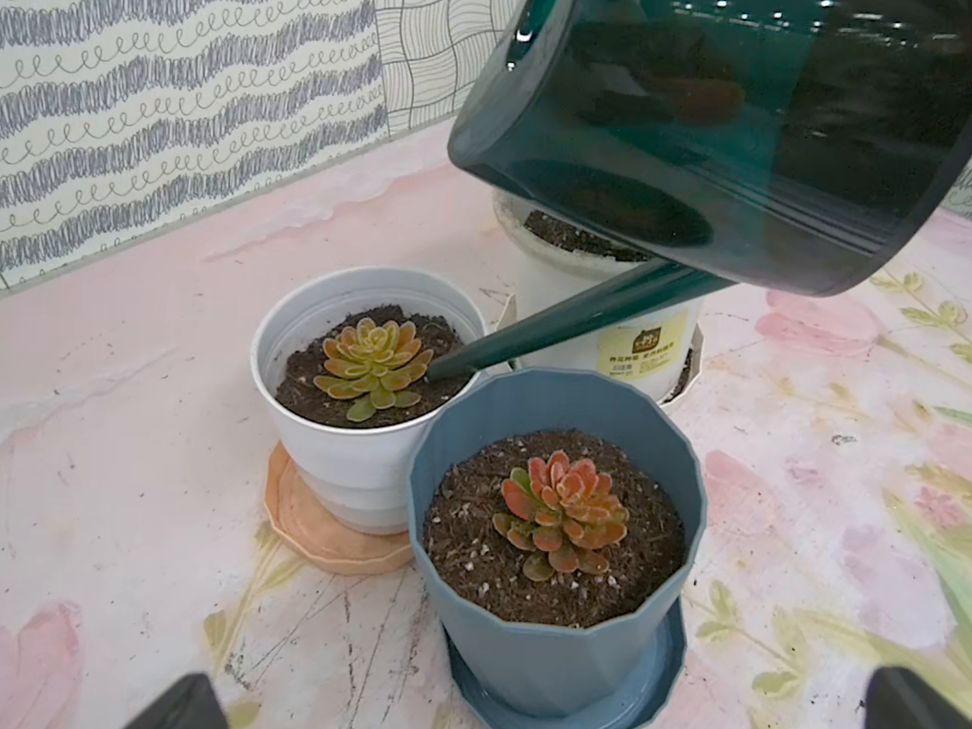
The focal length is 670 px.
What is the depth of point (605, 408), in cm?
35.9
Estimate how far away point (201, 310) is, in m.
0.573
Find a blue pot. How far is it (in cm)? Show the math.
Location: (547, 670)
Endpoints: (467, 664), (626, 385)
Size in pixels = √((626 − 467)² + (664 − 385)²) = 321 px
Actual size ≈ 14.6 cm
Distance from the camera = focal length × actual size ÷ size in pixels = 670 × 14.6 ÷ 321 = 30.5 cm
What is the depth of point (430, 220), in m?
0.681
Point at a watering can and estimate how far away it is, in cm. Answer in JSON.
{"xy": [740, 87], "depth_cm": 20.7}
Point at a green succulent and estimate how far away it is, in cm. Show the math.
Location: (374, 358)
Endpoints: (315, 385), (428, 349)
Size in pixels = √((428 − 315)² + (385 − 349)²) = 119 px
Actual size ≈ 6.4 cm
Distance from the camera = focal length × actual size ÷ size in pixels = 670 × 6.4 ÷ 119 = 36.0 cm
